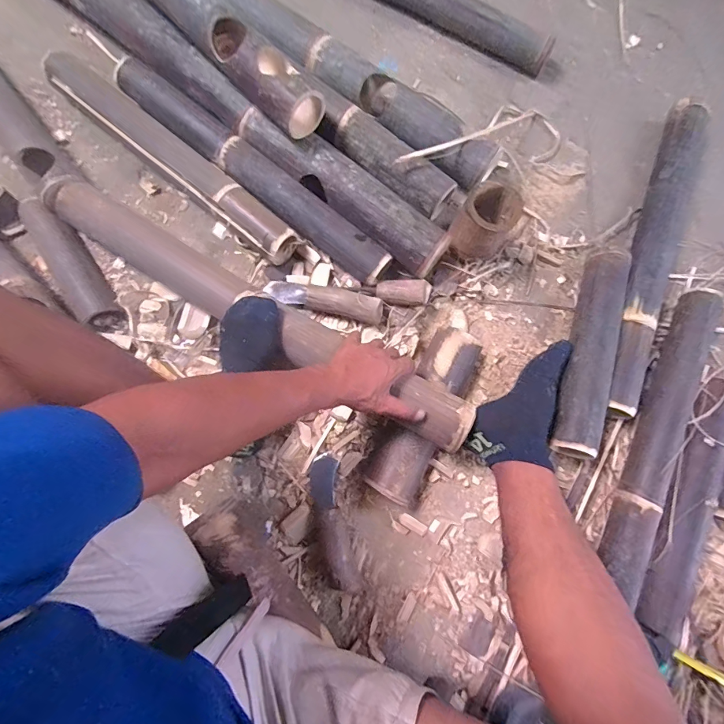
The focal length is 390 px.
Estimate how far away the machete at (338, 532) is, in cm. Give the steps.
Edge pixels: (319, 455), (346, 592)
Actual span ≈ 21.1 cm
Span in pixels = sqrt((346 - 319)^2 + (592 - 455)^2) = 140 px
Distance = focal length * actual span / span in pixels = 390 * 21.1 / 140 = 58.8 cm
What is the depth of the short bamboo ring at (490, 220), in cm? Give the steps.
Edge pixels: (507, 184), (464, 259)
Actual span ≈ 14.4 cm
Span in pixels = sqrt((507 - 464)^2 + (259 - 184)^2) = 86 px
Distance = focal length * actual span / span in pixels = 390 * 14.4 / 86 = 65.3 cm
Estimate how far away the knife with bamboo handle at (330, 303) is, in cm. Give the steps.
Edge pixels: (267, 284), (383, 313)
Actual span ≈ 19.7 cm
Span in pixels = sqrt((383 - 267)^2 + (313 - 284)^2) = 120 px
Distance = focal length * actual span / span in pixels = 390 * 19.7 / 120 = 64.0 cm
